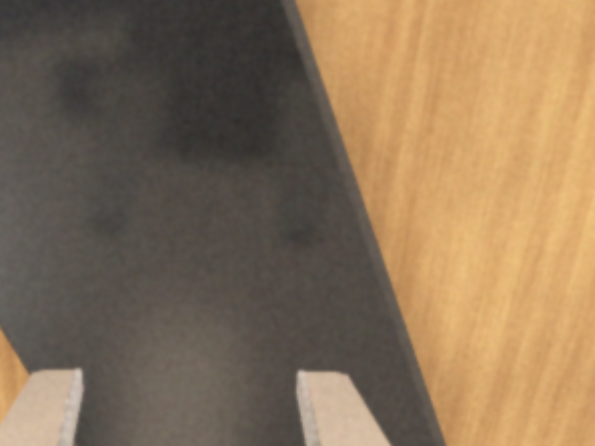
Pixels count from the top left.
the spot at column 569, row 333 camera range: 6 inches
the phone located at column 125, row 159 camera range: 5 inches
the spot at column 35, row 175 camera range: 5 inches
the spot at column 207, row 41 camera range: 5 inches
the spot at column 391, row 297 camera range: 6 inches
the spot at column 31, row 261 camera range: 5 inches
